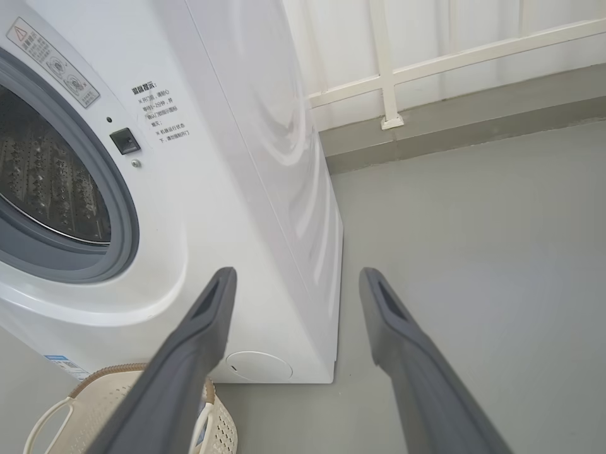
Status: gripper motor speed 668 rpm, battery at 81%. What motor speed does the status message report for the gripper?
668 rpm
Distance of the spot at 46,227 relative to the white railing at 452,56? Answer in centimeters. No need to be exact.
97 centimeters
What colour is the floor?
The floor is grey.
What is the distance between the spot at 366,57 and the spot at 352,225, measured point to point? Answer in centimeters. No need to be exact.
48 centimeters
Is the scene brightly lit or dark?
Brightly lit
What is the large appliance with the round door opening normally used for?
Washing clothes
